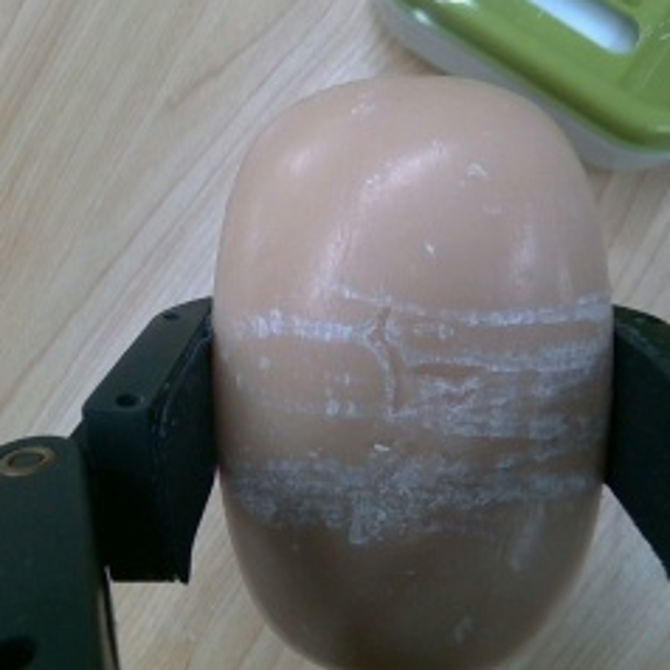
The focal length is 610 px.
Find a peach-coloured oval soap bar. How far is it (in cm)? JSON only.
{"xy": [412, 313], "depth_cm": 6.9}
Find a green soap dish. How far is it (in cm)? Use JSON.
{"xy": [646, 68], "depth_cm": 15.4}
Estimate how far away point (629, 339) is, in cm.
8.1
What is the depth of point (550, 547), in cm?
7.6
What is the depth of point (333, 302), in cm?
7.0
